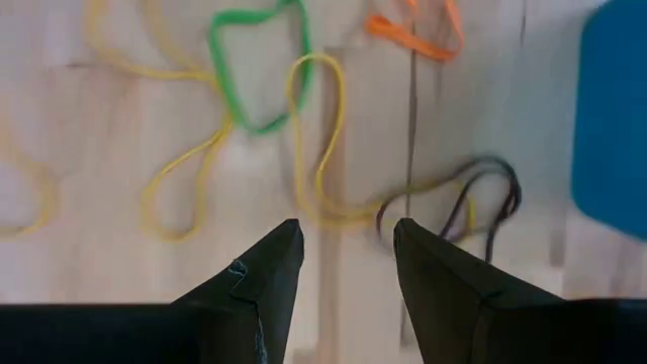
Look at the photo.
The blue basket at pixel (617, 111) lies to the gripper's right.
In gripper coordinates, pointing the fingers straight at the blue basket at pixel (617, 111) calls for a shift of 11.9cm to the right and 3.3cm up.
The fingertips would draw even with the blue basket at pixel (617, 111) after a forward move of 4.9cm.
